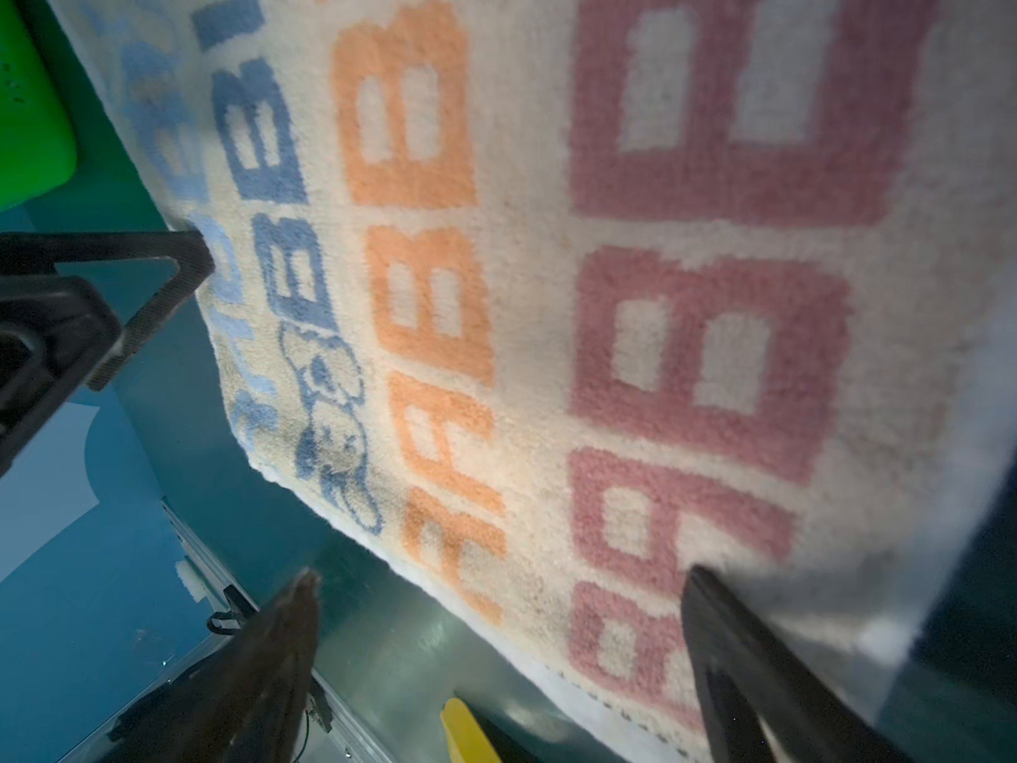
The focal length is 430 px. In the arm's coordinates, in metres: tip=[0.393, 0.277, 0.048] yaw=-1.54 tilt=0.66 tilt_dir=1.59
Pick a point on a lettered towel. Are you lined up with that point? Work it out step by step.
Lettered towel: pixel (649, 290)
Spot straight below the gripper: (546, 521)
Offset right in the image ≈ 0.017 m
Offset up in the image ≈ 0.063 m
Image right, in the arm's axes = (cos(yaw), sin(yaw)) = (cos(-1.54), sin(-1.54)) = (0.031, -1.000)
Image up, in the arm's axes = (-sin(yaw), cos(yaw)) = (1.000, 0.031)
Move = offset right × image right + offset up × image up = 0.017 × (0.031, -1.000) + 0.063 × (1.000, 0.031) = (0.064, -0.015) m
Goal = tip + move = (0.393, 0.277) + (0.064, -0.015) = (0.457, 0.262) m
Length of the move = √(0.064² + (-0.015)²) = 0.066 m
Lined up (within 0.02 m)? 0.066 ≥ 0.02, so no
